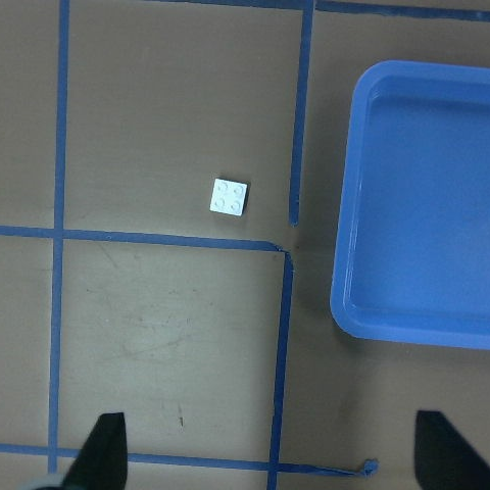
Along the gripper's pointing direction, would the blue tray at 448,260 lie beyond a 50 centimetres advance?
Nope
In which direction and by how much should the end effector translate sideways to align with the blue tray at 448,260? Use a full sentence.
The lateral move that lines the hand up with the blue tray at 448,260 is 20.6 centimetres right.
